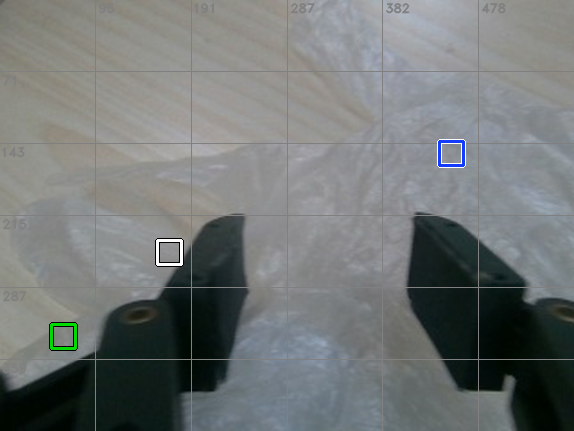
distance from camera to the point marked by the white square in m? 0.13 m
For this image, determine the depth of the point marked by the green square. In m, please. 0.12 m
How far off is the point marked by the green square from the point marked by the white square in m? 0.04 m
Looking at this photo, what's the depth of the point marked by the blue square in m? 0.15 m
